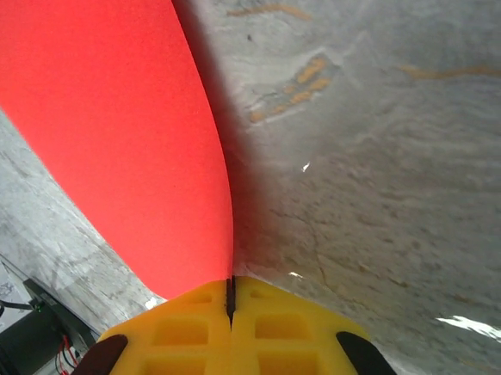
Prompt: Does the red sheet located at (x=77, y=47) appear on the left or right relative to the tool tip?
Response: left

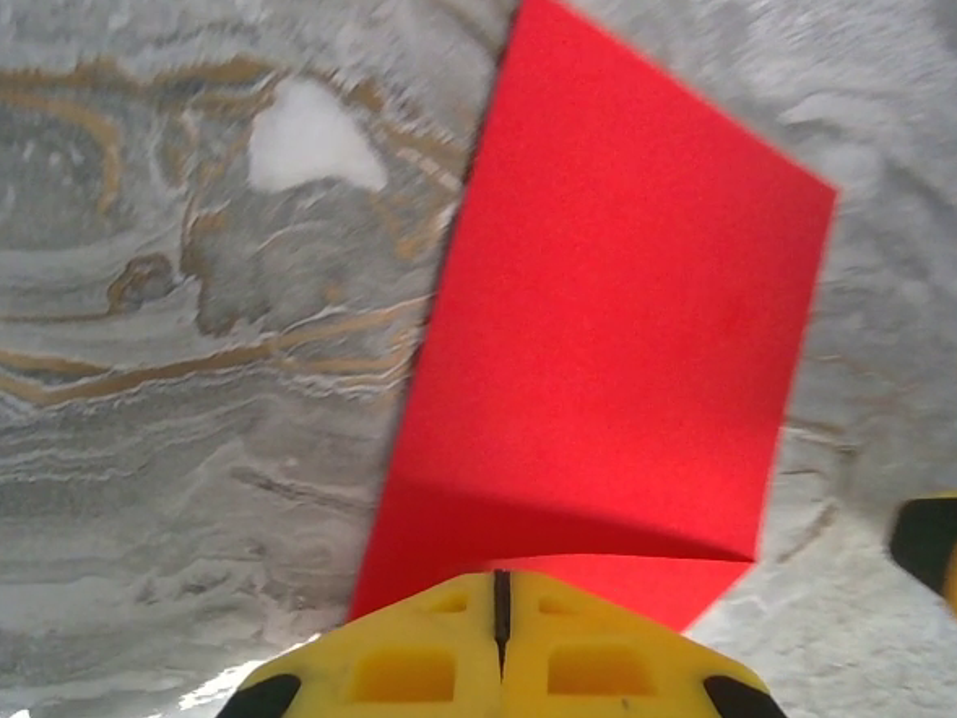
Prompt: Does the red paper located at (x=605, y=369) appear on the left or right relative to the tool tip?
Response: right

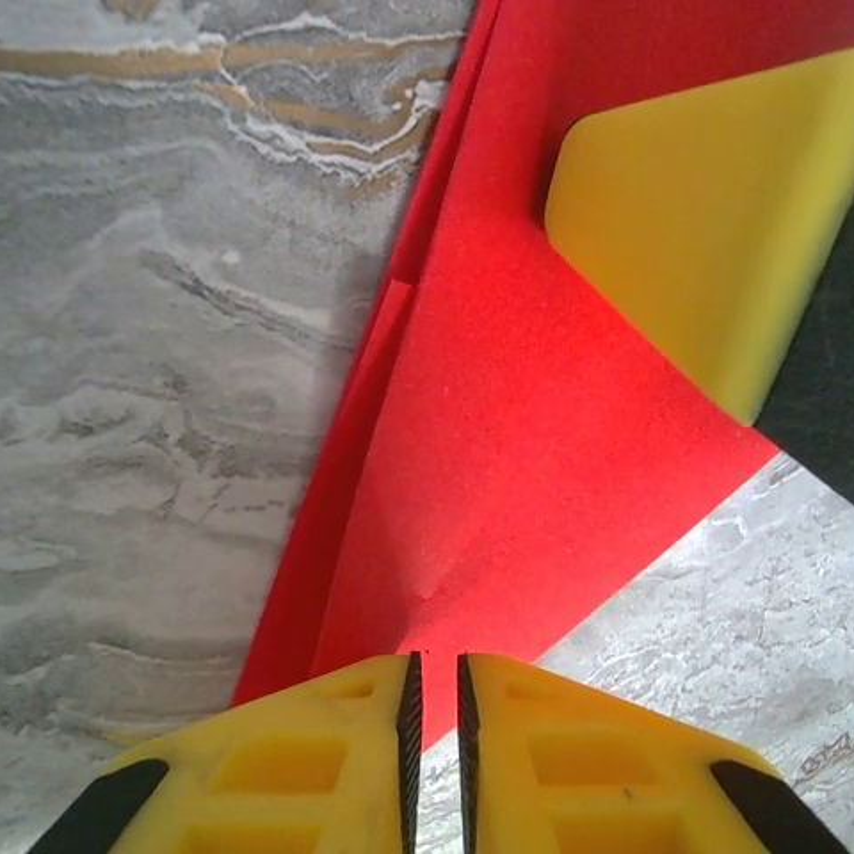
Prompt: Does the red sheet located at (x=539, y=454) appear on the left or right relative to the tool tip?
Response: right

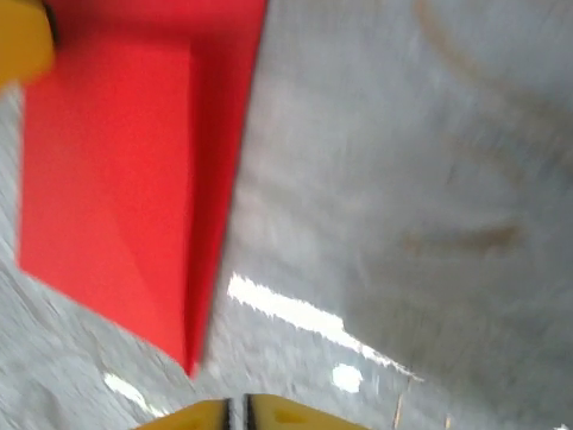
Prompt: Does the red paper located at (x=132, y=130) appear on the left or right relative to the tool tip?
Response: left

